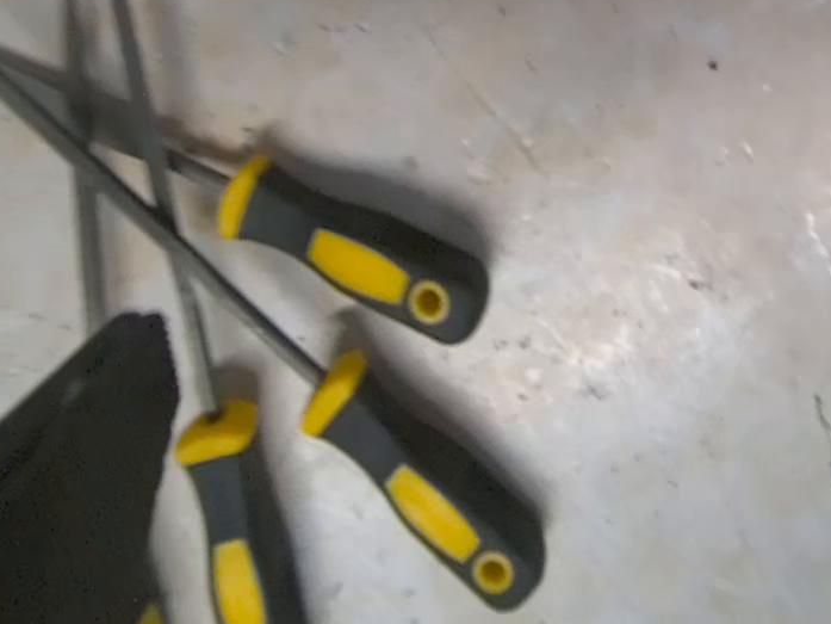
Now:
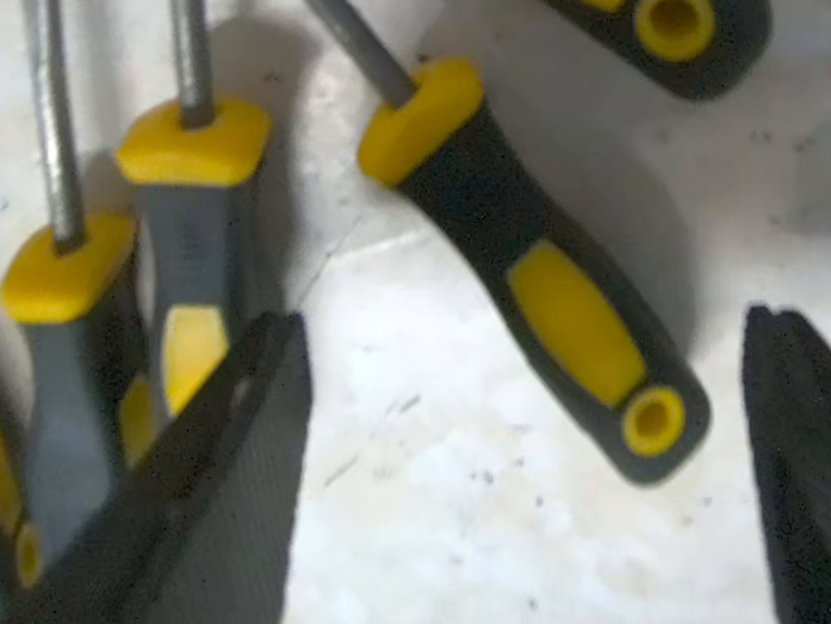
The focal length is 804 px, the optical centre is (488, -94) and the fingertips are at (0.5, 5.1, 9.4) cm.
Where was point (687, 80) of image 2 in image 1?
[445, 333]
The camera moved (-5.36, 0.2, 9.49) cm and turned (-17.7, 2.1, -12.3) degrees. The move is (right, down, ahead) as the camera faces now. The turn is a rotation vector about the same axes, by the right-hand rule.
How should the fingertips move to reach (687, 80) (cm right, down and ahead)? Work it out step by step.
Same point in image 1: (445, 333)
Lens distortion: small
Corrected for the turn = (445, 333) rotated by (17.7, -2.1, 12.3) degrees = (365, 35)
Parallax in x = 365 - 687 = -322 px
Pixels from centre = 365 - 488 = -123 px
Depth = (focal length * move right - pixels from centre * move ahead) / parallax = (804 * (-5.36) - (-123) * 9.49) / (-322) = (-4309.44 - (-1167.27)) / (-322) = -3142.17 / (-322) = 9.8 cm
Right of the camera = (x - centre x) * depth / focal length = (687 - 488) * 9.8 / 804 = 2.4 cm
Down from the camera = (y - centre y) * depth / focal length = (80 - (-94)) * 9.8 / 804 = 2.1 cm
Offset = (right, down, depth) - fingertips = (2.4, 2.1, 9.8) - (0.5, 5.1, 9.4) = (1.9, -3.0, 0.4) cm
Would the fingertips close on that exact spot? no
